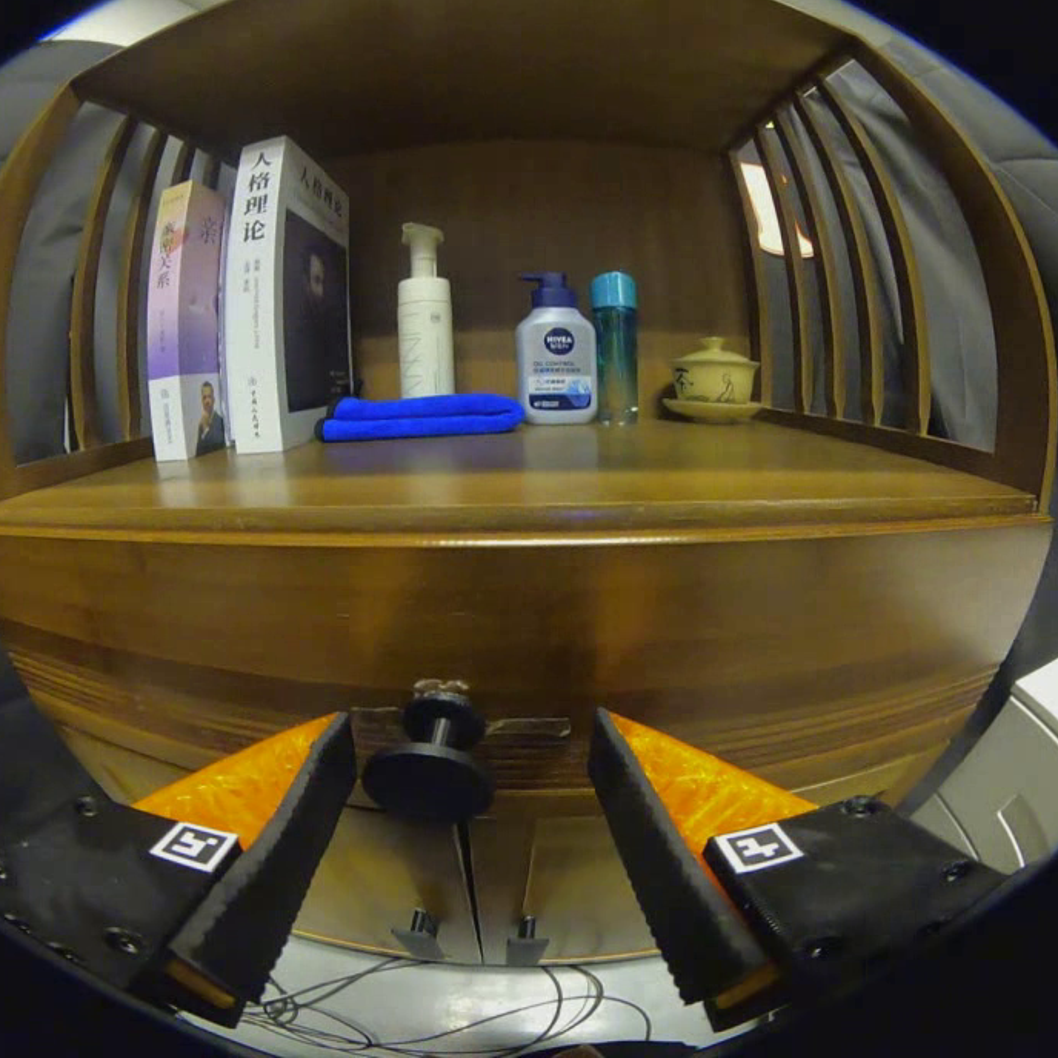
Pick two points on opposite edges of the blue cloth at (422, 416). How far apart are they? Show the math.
Actual size ~ 13.4 cm
Edges: (321, 421), (522, 412)
Size in the image = sqrt((522 - 321)**2 + (421 - 412)**2) = 201 px
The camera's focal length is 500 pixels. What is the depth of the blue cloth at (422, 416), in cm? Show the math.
Depth = focal length * actual size / size in the image = 500 * 13.4 / 201 = 33.3 cm
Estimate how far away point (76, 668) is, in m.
0.182
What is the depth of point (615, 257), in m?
0.415
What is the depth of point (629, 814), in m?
0.096
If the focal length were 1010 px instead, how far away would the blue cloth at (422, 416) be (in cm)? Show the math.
Depth = focal length * actual size / size in the image = 1010 * 13.4 / 201 = 67.3 cm
